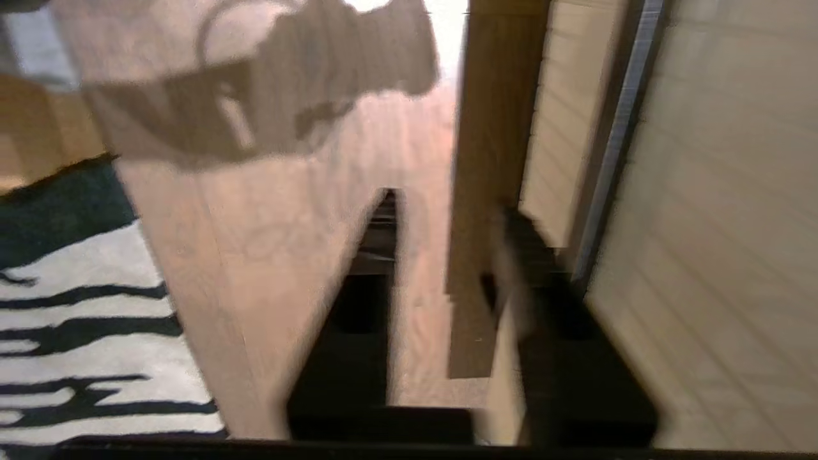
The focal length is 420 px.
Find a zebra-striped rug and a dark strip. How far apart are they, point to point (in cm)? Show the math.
Zebra-striped rug: pixel (100, 377), depth ≈ 64.0 cm
Dark strip: pixel (80, 331), depth ≈ 59.0 cm
Difference across the image ≈ 8.5 cm
Depth difference = 64.0 − 59.0 = 5.0 cm
Total distance = √(difference across the image² + depth difference²) = √(8.5² + 5.0²) = 9.9 cm
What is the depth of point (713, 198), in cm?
14.3
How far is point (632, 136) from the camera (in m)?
0.188
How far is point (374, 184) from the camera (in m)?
0.504
